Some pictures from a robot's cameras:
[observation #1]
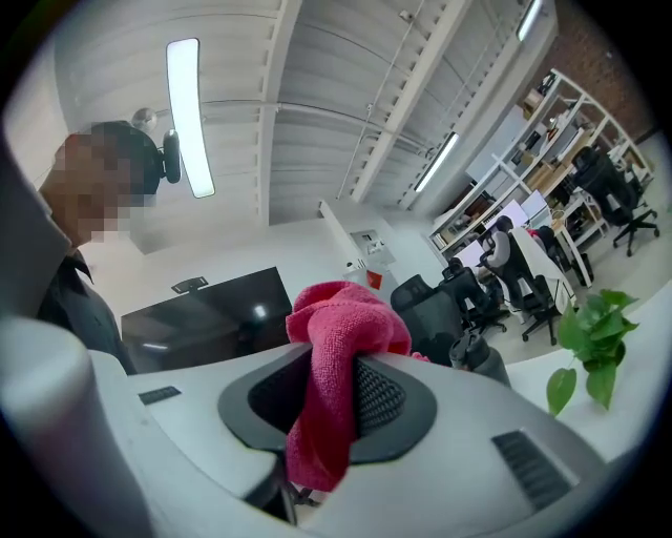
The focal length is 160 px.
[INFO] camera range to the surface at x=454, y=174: 2.53 meters
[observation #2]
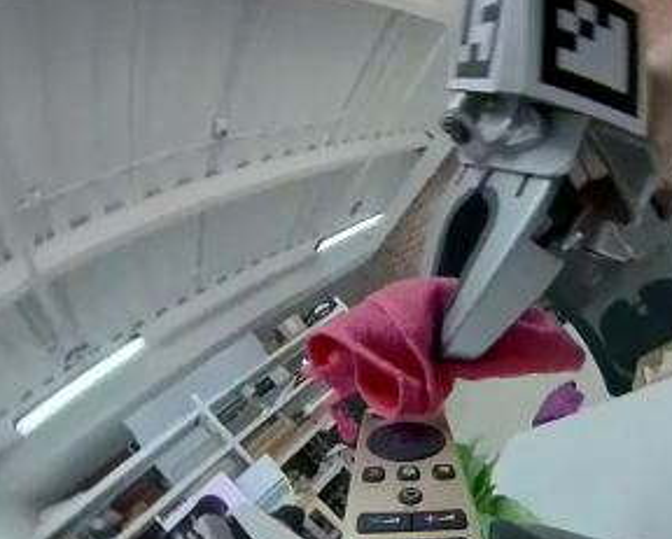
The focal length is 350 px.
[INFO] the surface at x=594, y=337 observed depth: 0.95 meters
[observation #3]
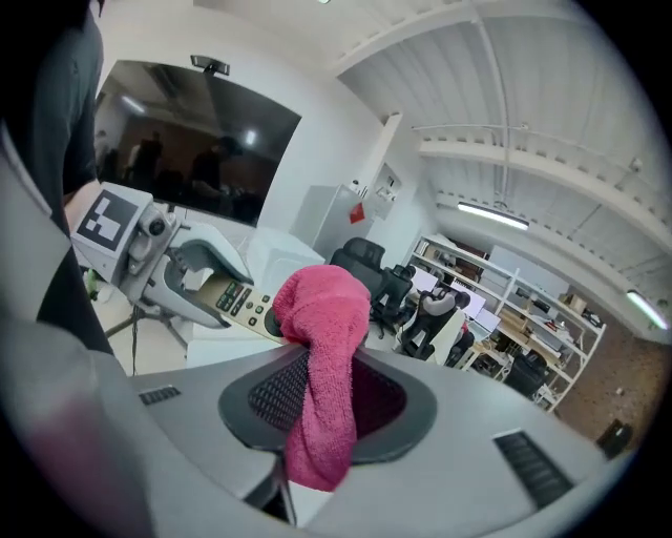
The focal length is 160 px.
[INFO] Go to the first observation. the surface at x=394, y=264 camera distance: 2.07 meters
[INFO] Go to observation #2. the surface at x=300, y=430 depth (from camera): 3.04 meters
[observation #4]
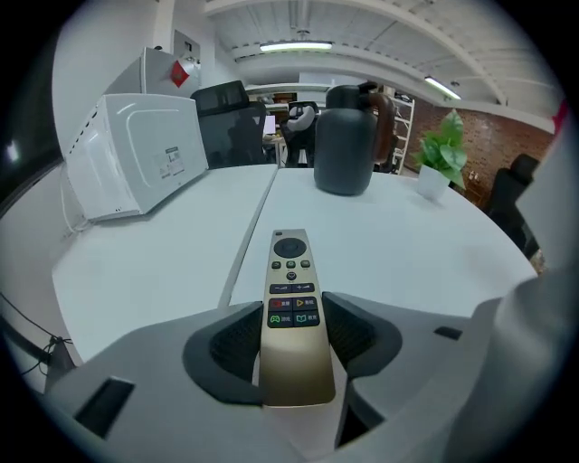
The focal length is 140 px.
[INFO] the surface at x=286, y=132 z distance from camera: 1.29 meters
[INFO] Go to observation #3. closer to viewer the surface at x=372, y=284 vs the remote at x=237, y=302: the remote at x=237, y=302
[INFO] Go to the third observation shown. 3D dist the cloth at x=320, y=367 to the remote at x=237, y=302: 0.12 meters
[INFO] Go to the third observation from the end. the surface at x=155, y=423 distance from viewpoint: 3.96 meters
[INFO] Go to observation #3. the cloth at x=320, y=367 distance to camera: 0.08 meters
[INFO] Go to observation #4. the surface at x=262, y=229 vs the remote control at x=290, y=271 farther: the surface at x=262, y=229
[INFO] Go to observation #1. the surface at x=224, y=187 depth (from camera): 1.50 meters
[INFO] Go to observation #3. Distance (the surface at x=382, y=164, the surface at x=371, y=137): 0.41 meters
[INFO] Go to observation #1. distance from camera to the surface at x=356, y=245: 2.01 meters
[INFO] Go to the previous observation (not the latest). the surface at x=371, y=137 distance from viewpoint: 1.60 meters
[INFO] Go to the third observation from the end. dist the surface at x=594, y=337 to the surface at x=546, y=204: 1.13 meters
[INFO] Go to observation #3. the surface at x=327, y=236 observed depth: 1.28 meters
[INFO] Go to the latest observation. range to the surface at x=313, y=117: 1.09 meters
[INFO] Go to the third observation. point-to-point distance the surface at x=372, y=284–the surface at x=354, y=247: 0.32 meters
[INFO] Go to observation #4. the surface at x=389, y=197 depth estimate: 0.28 meters
